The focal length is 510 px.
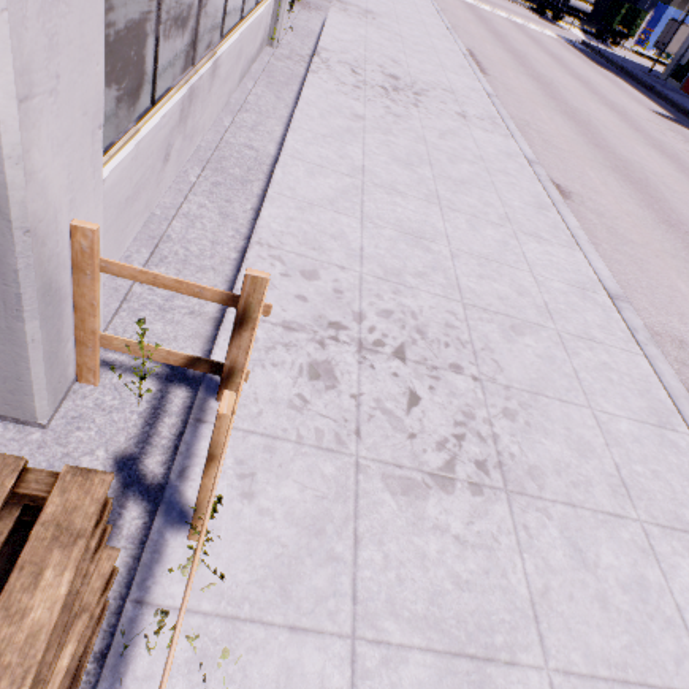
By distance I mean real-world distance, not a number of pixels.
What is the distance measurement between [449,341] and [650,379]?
265 centimetres

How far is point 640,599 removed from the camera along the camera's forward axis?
369 cm

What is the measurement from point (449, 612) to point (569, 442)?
2.23m

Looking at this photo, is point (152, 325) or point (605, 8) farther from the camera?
point (605, 8)

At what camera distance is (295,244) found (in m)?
5.69

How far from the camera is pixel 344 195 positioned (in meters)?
6.99

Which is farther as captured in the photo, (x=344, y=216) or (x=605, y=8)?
(x=605, y=8)

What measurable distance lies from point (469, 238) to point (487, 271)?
0.81m

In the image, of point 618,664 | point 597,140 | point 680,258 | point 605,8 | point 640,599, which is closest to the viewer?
point 618,664

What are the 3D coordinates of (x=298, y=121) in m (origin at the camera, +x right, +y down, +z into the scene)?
(-0.77, -3.75, 8.50)

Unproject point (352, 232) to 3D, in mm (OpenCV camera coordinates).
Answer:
(97, -1404, 6311)

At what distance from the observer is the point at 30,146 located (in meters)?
2.23

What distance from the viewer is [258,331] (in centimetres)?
447

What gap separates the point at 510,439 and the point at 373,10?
20348 millimetres

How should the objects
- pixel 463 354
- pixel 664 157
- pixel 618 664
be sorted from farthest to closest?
pixel 664 157
pixel 463 354
pixel 618 664

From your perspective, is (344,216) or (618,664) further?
(344,216)

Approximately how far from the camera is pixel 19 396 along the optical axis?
3140 mm

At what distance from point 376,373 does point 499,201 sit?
5493 millimetres

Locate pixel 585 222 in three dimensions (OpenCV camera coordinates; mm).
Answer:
(4799, -2440, 10151)

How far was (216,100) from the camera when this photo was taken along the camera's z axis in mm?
7316

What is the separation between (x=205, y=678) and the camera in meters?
2.36

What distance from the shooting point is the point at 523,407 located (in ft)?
16.0

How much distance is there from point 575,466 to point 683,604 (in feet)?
3.96
